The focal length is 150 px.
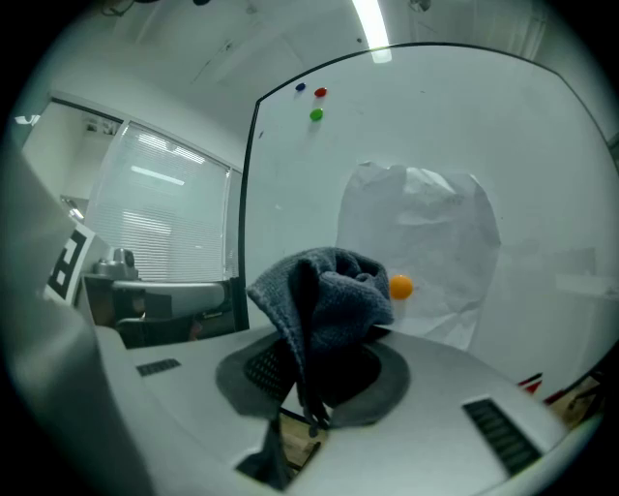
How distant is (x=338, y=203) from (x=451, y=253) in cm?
16.2

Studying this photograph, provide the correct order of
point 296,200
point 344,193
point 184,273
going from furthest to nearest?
point 184,273, point 296,200, point 344,193

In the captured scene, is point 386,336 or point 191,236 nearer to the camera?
point 386,336

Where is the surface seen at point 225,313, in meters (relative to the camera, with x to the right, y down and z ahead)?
(-0.471, 0.349, 0.664)

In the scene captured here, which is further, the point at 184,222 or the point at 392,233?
the point at 184,222

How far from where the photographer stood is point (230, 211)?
1604 millimetres

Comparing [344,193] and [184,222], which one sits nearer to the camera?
[344,193]

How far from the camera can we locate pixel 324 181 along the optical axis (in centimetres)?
22.4

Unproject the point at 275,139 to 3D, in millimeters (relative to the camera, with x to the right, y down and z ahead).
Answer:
(-94, -256, 293)

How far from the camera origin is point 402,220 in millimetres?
163

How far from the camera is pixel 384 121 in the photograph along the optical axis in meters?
0.18

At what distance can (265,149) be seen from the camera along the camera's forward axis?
0.996 feet

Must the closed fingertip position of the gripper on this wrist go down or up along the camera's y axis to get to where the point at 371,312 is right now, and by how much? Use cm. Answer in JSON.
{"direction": "up", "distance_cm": 1.9}

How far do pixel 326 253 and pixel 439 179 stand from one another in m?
0.18

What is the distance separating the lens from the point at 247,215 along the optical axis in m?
0.30

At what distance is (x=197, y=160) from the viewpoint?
3.909 ft

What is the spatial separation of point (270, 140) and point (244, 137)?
2.18 metres

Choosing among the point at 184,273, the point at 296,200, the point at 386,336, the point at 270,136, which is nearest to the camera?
the point at 386,336

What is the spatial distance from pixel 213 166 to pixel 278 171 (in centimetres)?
174.1

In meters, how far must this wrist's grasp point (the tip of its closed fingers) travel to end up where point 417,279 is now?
0.14

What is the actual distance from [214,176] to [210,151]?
315 millimetres

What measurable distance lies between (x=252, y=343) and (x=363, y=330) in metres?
0.06

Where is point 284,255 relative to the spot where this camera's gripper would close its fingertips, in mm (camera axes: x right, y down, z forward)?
(-45, -39, 140)

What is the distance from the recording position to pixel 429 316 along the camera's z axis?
0.14 metres

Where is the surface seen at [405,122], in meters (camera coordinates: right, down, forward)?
(0.144, -0.199, 0.167)

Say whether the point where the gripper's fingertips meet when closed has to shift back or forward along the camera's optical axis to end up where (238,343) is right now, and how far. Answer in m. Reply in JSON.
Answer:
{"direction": "back", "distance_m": 0.046}

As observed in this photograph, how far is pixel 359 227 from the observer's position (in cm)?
18.8
